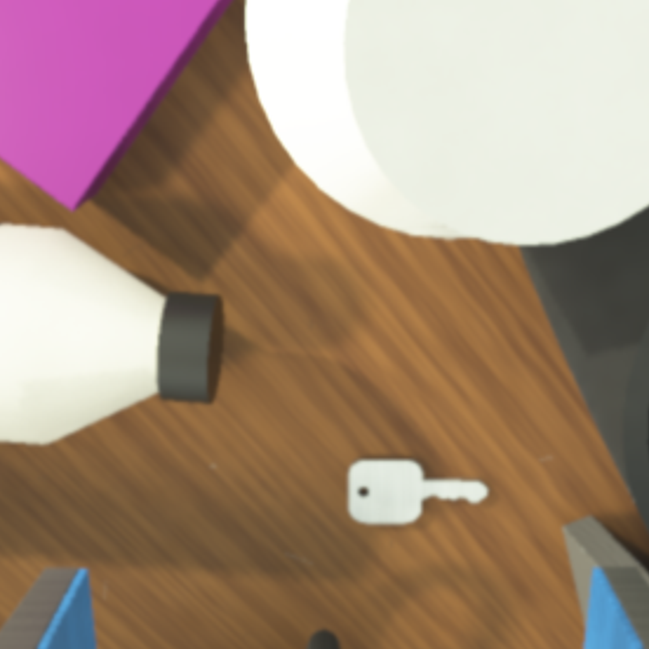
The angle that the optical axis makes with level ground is 69°.
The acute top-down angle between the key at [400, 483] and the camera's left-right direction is 1°.
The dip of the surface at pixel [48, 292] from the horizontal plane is 54°.
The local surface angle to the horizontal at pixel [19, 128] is 0°.
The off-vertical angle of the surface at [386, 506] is 90°.
